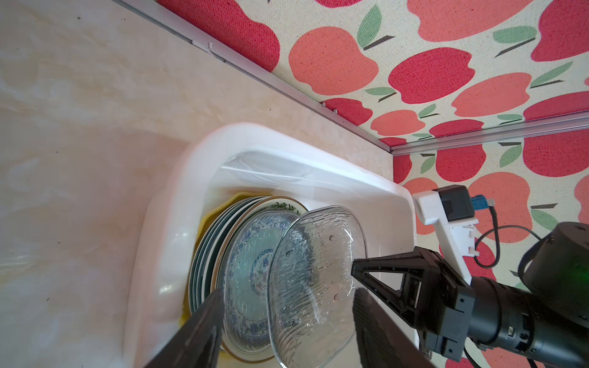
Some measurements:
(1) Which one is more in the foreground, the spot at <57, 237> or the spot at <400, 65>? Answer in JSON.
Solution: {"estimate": "spot at <57, 237>"}
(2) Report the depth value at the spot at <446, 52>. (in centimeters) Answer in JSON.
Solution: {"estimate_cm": 34.6}
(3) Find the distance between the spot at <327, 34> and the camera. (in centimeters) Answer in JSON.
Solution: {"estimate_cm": 31.1}
